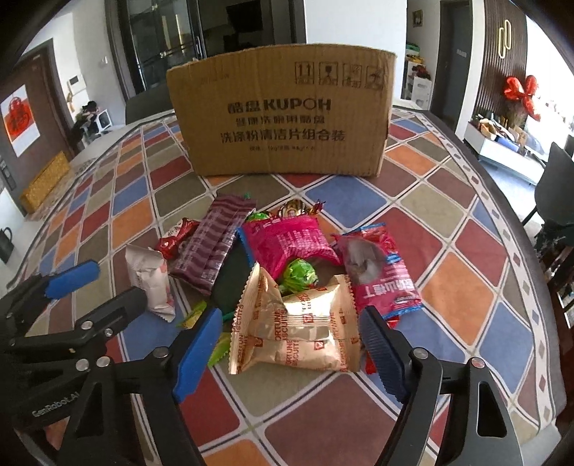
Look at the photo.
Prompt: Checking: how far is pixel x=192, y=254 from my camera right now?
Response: about 16.7 cm

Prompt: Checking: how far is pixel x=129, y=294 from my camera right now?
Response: about 10.2 cm

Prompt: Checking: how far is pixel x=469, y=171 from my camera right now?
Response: about 25.7 cm

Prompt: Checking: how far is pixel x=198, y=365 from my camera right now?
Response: about 7.6 cm

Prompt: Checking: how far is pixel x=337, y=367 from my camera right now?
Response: about 11.9 cm

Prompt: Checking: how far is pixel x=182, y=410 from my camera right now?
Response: about 10.6 cm

